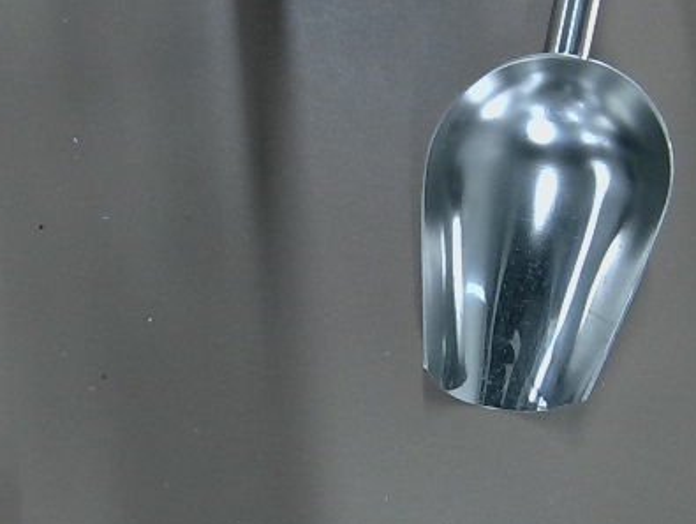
So how far away from us is point [2, 410] in this picture? Answer in centimetres. No need to be exact.
37 cm

Estimate the distance between the camera and point [34, 417]. Answer in centimetres. No need to be exact.
37 cm

From this vantage point, how far off is point [333, 262]? Answer in centimetres. No need to be exact.
37 cm

does point [571, 422] exceed 75 cm in distance from the camera
nope

Find the depth of point [303, 376]. Answer in centimetres. No need to be exact.
37 cm

Estimate the camera's range to point [490, 431]. Answer in centimetres. No need to be exact.
36 cm

